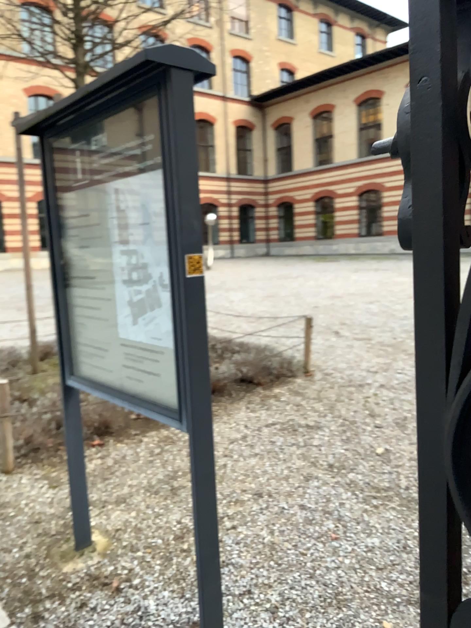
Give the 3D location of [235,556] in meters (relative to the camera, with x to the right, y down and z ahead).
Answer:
(0.00, 1.14, 2.39)

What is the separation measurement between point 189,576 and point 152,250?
144 centimetres

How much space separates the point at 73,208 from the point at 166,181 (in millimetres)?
836

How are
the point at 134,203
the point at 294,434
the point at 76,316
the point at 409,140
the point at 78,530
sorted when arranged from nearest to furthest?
the point at 409,140 < the point at 134,203 < the point at 76,316 < the point at 78,530 < the point at 294,434

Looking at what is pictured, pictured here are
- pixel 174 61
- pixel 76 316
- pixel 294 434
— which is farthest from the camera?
pixel 294 434

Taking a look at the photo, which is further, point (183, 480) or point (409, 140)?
point (183, 480)

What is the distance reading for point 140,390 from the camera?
1.95m

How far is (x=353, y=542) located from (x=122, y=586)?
1.06 metres

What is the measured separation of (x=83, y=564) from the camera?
2.41 metres

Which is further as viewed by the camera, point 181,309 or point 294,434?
point 294,434

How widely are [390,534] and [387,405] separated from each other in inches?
71.2

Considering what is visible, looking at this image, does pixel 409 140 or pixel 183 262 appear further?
pixel 183 262

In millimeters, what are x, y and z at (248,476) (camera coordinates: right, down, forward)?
(81, 1021, 3184)

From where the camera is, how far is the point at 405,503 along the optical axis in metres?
2.79

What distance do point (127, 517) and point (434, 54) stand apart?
280cm

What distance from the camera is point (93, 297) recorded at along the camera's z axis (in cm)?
216

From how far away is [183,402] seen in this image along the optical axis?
1696 mm

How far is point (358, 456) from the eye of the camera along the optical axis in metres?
3.36

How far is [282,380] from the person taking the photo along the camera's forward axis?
497 cm

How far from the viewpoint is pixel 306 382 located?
16.1 feet

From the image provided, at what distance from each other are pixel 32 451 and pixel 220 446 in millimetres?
1279

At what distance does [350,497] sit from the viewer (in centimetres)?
285

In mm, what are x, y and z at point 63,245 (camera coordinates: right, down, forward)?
(-760, -275, 2346)
